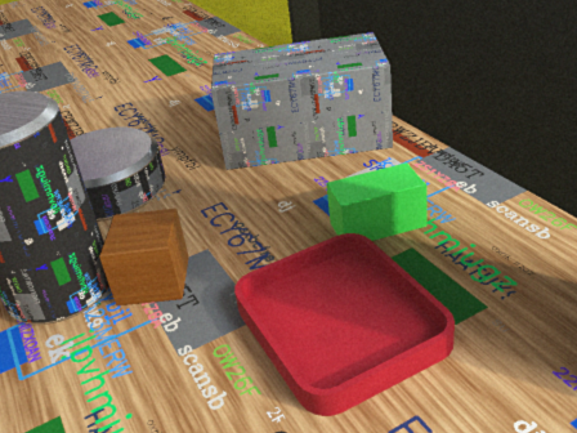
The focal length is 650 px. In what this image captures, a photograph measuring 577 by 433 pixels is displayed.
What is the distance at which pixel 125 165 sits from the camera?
45.4 centimetres

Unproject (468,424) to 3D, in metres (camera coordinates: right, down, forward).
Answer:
(0.080, 0.092, 0.298)

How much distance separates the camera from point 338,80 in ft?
1.52

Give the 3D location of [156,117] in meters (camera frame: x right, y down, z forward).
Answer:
(-0.121, -0.091, 0.592)

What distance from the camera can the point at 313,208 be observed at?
17.61 inches

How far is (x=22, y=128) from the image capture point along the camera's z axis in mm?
319

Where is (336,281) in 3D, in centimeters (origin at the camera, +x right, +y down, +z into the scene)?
(2.7, 3.7, 38.0)

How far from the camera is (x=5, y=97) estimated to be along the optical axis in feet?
1.16

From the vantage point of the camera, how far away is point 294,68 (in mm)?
474

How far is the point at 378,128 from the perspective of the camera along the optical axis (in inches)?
19.25

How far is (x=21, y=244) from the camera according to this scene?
0.34 metres

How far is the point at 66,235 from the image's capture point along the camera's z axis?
35.6cm
